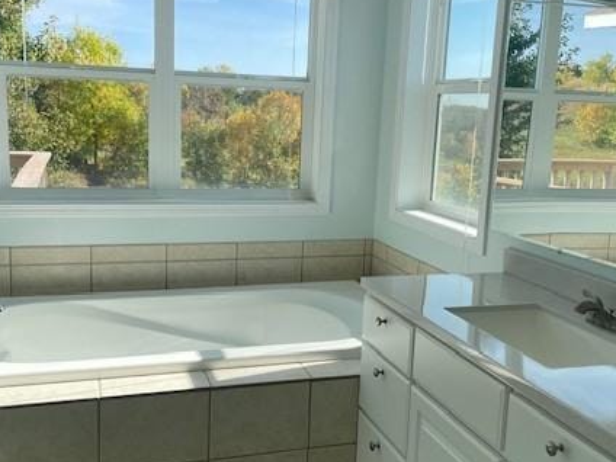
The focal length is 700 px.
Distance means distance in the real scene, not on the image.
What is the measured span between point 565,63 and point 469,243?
2.52 ft

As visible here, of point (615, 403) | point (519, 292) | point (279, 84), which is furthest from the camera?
point (279, 84)

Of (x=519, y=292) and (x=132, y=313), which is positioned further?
(x=132, y=313)

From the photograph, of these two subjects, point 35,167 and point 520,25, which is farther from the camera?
point 35,167

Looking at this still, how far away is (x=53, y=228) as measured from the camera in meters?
3.13

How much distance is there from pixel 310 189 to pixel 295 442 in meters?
1.50

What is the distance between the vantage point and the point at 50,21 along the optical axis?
120 inches

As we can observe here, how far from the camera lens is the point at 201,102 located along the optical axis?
3.33 m

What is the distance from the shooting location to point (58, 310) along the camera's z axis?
3.01 meters

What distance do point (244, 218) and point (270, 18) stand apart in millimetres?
971

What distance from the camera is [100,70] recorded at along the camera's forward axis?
314 cm

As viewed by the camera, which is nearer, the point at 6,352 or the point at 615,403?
the point at 615,403

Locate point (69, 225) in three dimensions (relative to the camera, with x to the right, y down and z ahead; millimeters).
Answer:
(-1077, -23, 3142)

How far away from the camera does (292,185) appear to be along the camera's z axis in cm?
358

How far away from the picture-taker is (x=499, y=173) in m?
2.57

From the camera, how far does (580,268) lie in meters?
2.17

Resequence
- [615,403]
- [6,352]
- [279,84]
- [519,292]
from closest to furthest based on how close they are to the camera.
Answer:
[615,403] < [519,292] < [6,352] < [279,84]

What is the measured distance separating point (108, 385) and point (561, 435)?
1451 mm

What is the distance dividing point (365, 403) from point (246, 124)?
161cm

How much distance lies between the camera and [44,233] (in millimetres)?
3120

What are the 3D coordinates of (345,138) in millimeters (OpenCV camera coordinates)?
(183, -457, 3493)

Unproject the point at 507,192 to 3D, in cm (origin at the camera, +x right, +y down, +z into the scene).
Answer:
(71, -14, 252)

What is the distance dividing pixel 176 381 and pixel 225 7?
182 cm
